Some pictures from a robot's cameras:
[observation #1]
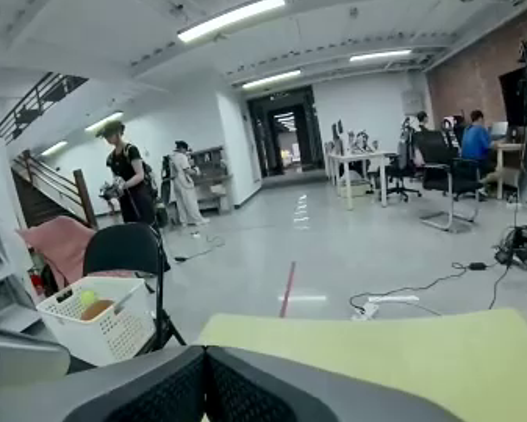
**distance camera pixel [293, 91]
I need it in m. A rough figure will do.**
around 5.4 m

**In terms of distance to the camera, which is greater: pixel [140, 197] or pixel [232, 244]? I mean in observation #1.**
pixel [232, 244]

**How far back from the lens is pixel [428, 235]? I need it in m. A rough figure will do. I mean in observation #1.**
around 2.1 m

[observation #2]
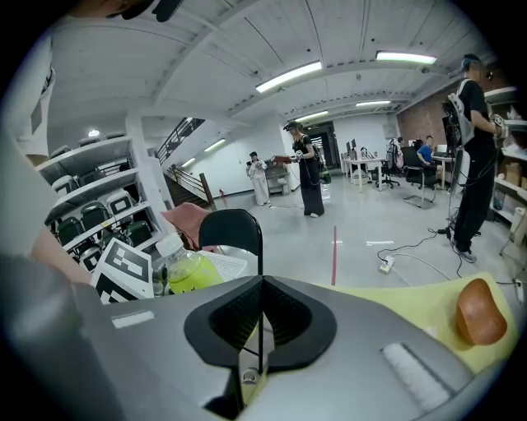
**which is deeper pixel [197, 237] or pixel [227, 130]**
pixel [227, 130]

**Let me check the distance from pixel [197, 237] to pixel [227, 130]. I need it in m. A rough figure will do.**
around 4.4 m

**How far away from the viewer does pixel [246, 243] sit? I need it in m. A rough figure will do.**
around 0.5 m

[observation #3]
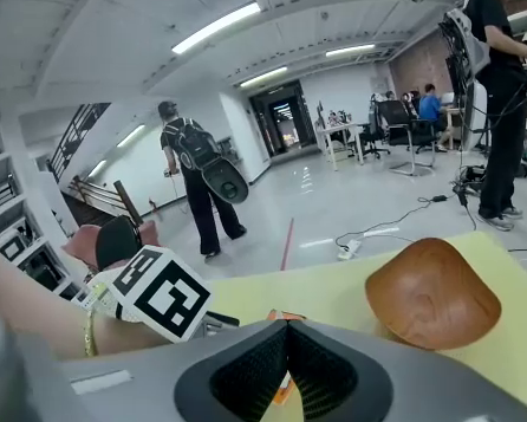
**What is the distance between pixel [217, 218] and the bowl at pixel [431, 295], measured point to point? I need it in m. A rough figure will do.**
around 3.0 m

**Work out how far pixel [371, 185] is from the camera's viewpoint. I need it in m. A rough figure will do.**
around 1.9 m

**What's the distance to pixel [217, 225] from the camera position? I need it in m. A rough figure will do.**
around 2.6 m

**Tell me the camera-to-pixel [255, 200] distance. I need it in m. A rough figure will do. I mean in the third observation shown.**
around 3.0 m

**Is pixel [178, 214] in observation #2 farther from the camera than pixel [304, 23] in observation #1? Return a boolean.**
false

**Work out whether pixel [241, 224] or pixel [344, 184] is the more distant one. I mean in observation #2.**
pixel [344, 184]

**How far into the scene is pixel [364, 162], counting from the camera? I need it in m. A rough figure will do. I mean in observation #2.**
around 2.2 m

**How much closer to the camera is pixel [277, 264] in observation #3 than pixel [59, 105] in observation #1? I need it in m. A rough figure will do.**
2.2 m

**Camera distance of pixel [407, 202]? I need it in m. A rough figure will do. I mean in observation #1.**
around 3.3 m

